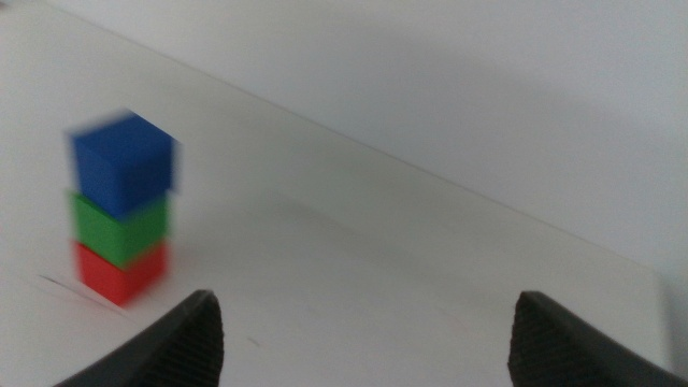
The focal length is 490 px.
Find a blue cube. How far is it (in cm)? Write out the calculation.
Pixel: (123, 149)
Edge pixels: (79, 183), (172, 149)
Apparent size = sqrt((172 - 79)^2 + (183 - 149)^2) = 99 px
Physical size ≈ 6.9 cm
Depth = focal length * physical size / apparent size = 490 * 6.9 / 99 = 34.2 cm
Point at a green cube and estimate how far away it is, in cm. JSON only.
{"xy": [118, 238], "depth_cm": 36.5}
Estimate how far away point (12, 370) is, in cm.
35.0
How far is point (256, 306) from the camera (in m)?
0.438
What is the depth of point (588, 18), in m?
0.496
